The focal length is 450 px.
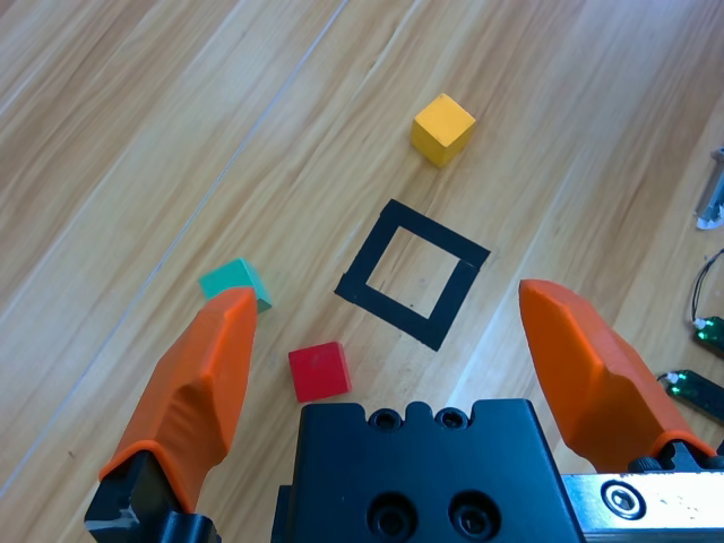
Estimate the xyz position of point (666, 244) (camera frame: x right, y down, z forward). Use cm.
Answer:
(26.9, -2.6, 38.8)

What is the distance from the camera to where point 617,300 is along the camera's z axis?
0.379 meters

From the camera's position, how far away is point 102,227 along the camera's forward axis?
0.420 metres

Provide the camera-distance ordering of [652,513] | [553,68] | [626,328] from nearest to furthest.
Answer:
[652,513] < [626,328] < [553,68]

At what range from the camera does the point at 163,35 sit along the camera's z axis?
0.469 metres

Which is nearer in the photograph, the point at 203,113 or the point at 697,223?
the point at 697,223

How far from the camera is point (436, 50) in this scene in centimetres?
44.7

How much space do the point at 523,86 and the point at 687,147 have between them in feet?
0.527

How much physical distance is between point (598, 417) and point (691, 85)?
1.558 feet

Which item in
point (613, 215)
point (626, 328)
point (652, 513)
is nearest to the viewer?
point (652, 513)

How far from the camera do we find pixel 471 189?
410 millimetres

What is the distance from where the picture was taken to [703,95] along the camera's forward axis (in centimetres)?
42.1

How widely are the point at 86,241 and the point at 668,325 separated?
0.526 meters

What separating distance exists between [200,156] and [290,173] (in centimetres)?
9.1

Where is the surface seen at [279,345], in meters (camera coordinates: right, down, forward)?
(-0.070, 0.061, 0.385)

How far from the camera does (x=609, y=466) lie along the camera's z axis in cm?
9.5

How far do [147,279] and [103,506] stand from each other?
370 mm

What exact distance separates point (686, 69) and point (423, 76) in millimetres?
254

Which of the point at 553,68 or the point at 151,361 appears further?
the point at 553,68

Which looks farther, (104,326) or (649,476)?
(104,326)

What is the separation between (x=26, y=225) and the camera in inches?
16.73

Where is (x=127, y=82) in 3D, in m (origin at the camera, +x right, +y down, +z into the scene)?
(-0.243, -0.201, 0.458)

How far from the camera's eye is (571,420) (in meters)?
0.103
